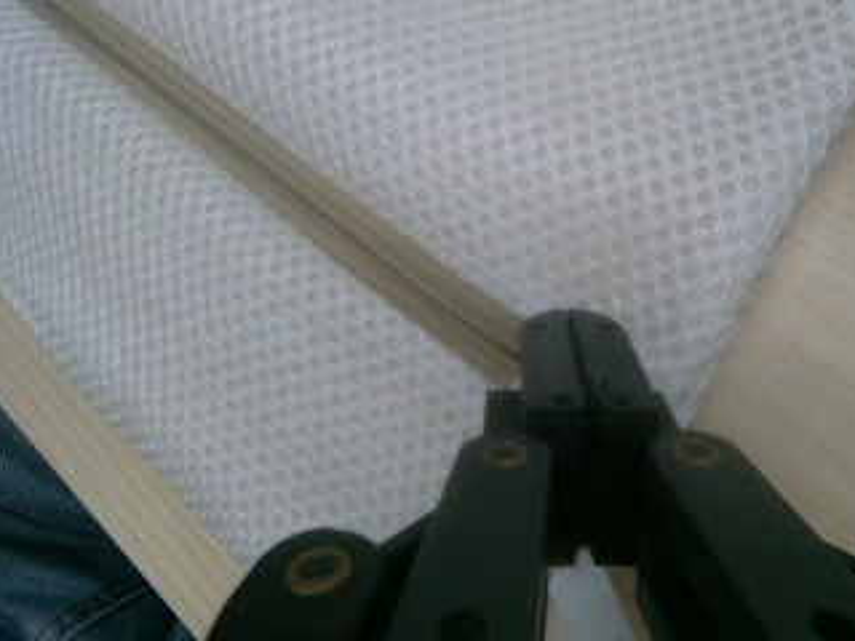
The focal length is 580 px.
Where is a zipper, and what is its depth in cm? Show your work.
Pixel: (284, 201)
Edges: (262, 198), (295, 156)
Apparent size = √((295 − 262)² + (198 − 156)²) = 53 px
Real size ≈ 1.1 cm
Depth = focal length × real size / apparent size = 580 × 1.1 / 53 = 12.0 cm
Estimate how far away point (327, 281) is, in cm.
10.5
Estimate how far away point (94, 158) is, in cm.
13.4
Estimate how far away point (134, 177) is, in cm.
13.0
